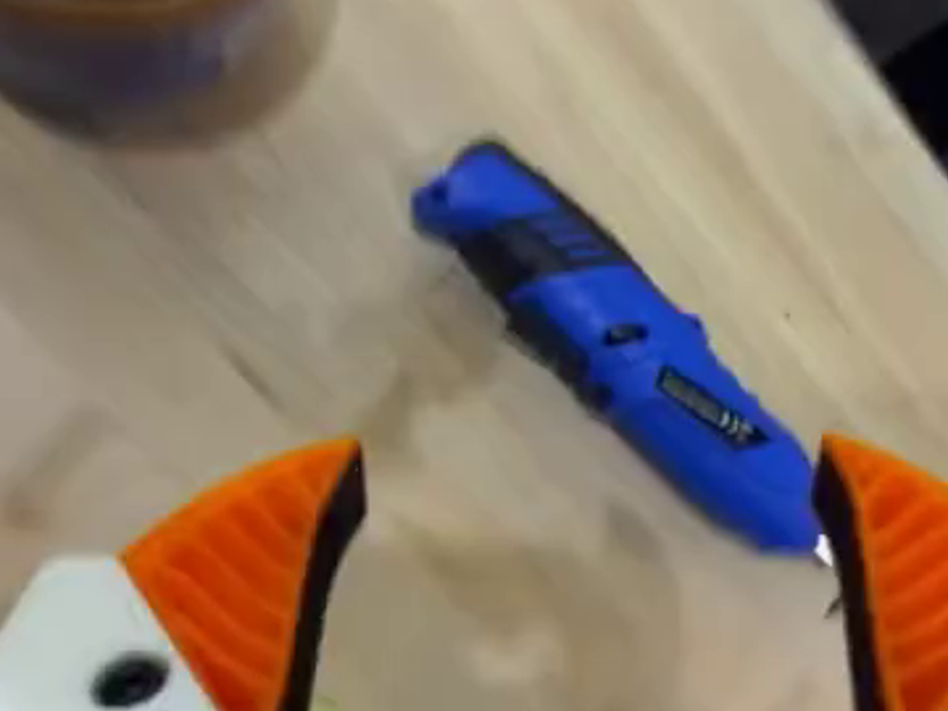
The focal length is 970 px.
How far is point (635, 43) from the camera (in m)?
0.412
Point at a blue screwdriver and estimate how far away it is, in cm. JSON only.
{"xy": [614, 351], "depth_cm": 35.5}
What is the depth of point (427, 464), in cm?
36.7
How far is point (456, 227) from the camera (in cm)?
35.0
